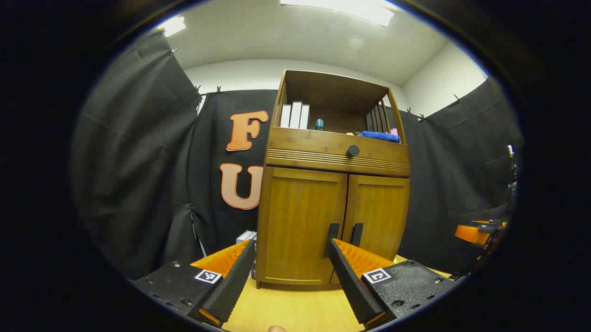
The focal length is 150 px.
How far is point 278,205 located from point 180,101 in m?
0.96

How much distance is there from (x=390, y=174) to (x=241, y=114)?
3.245 ft

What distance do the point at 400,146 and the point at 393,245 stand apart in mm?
454

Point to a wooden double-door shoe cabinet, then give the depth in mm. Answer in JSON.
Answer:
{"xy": [332, 203], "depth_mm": 464}

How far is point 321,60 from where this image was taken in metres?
1.63

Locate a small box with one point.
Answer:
(246, 236)

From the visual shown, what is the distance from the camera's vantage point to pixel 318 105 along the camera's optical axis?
2.992ft

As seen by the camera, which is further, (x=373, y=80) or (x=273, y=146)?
(x=373, y=80)

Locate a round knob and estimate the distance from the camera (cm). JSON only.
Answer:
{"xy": [352, 151], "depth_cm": 45.7}

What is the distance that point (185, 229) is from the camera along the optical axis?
69.4 cm

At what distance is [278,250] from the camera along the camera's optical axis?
1.415 ft

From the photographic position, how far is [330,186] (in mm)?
472

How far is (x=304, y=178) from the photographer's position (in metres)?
0.47

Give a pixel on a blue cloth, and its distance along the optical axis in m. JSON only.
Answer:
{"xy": [379, 136], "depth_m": 0.541}

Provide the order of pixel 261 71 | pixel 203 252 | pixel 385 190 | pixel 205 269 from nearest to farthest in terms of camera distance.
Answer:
pixel 205 269 < pixel 385 190 < pixel 203 252 < pixel 261 71

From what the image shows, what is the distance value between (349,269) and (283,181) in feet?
1.30

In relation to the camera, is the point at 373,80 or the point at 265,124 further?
the point at 373,80

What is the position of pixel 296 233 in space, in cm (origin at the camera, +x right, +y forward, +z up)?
(0.4, 44.5, -25.0)

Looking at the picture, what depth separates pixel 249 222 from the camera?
0.88 metres

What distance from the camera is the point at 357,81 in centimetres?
65.0

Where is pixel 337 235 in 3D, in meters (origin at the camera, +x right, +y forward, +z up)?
(0.142, 0.439, -0.263)
